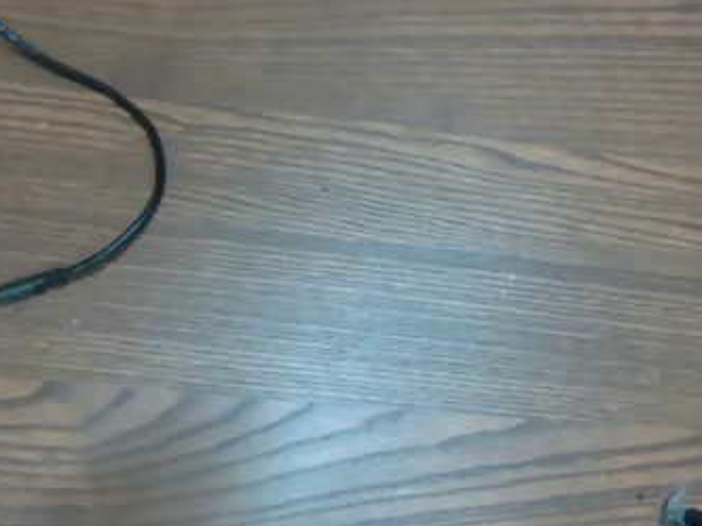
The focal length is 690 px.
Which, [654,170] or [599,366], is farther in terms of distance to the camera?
[654,170]

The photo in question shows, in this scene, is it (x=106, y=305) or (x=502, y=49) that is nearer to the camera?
(x=106, y=305)

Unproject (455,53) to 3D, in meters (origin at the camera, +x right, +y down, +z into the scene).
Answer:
(0.064, -0.128, 0.428)

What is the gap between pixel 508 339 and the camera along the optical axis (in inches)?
15.01

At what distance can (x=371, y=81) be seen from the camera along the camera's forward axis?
16.25 inches

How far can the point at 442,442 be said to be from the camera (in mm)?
359

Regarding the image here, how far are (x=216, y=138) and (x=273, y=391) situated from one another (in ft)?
0.47

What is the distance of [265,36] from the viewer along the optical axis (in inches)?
16.12

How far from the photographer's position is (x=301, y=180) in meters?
0.39

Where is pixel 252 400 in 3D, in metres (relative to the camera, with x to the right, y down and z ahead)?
(-0.051, 0.071, 0.349)

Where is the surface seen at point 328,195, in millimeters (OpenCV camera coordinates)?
(-13, -38, 388)

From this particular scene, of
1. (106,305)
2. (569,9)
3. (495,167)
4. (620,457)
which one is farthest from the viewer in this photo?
(569,9)

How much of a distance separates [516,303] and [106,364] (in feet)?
0.73

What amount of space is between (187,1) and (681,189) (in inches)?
12.55

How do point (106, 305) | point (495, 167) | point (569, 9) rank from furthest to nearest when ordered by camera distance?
point (569, 9) > point (495, 167) > point (106, 305)

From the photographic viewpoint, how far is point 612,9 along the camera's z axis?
457 millimetres

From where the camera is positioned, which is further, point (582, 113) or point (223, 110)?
point (582, 113)

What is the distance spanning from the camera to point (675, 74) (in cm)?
45.1

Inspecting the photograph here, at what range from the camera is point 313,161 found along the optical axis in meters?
0.39

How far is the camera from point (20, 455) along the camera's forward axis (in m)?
0.32

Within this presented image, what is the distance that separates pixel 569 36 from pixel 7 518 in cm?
42.2

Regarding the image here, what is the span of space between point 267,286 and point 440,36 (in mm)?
191
